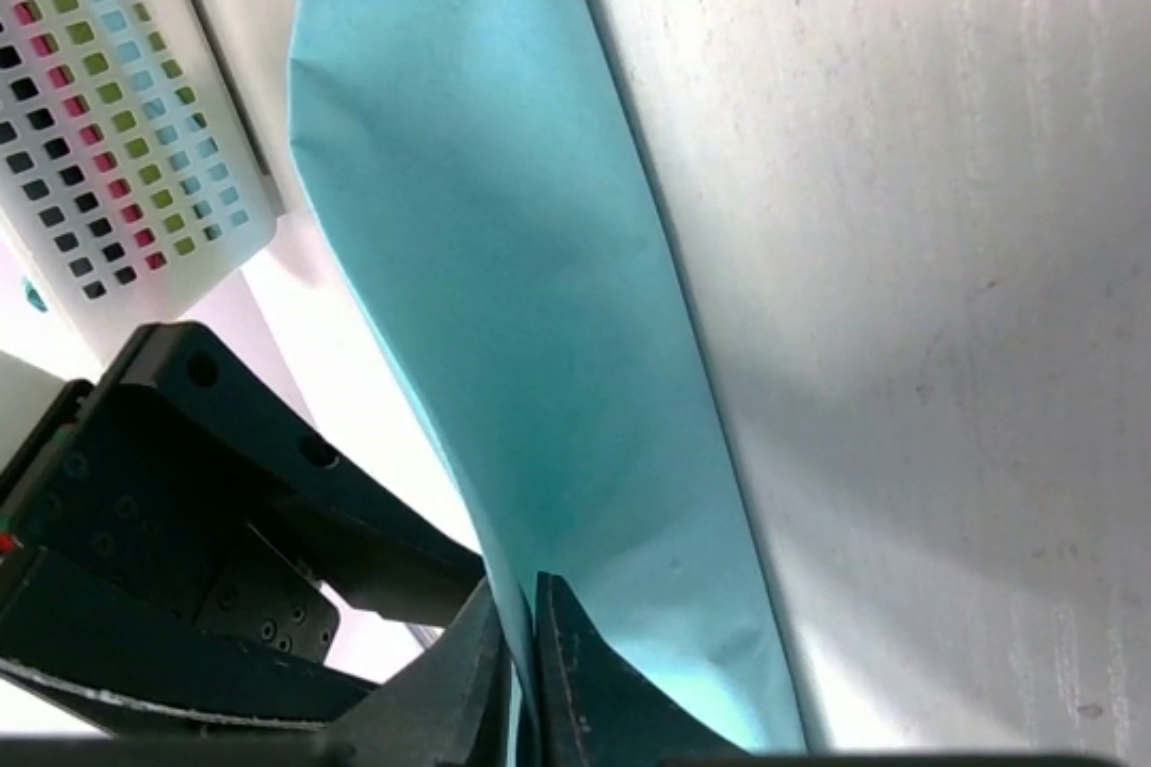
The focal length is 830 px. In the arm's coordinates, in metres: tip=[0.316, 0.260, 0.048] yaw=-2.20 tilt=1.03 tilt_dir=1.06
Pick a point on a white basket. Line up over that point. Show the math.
White basket: pixel (82, 124)
Spot straight below the gripper: (671, 496)
Gap right in the image: about -0.273 m
Gap up in the image: about -0.050 m (measured parallel to the ground, though from here the point appears above the landing spot)
Image right, in the arm's axes = (cos(yaw), sin(yaw)) = (cos(-2.20), sin(-2.20)) = (-0.589, -0.808)
Image up, in the arm's axes = (-sin(yaw), cos(yaw)) = (0.808, -0.589)
Move = gap right * image right + gap up * image up = -0.273 * (-0.589, -0.808) + (-0.050) * (0.808, -0.589) = (0.120, 0.250) m
Target = tip + move = (0.316, 0.260) + (0.120, 0.250) = (0.436, 0.510) m
Length of the move = sqrt(0.120^2 + 0.250^2) = 0.277 m
Lined up before moving (within 0.02 m)? 0.277 >= 0.02, so no
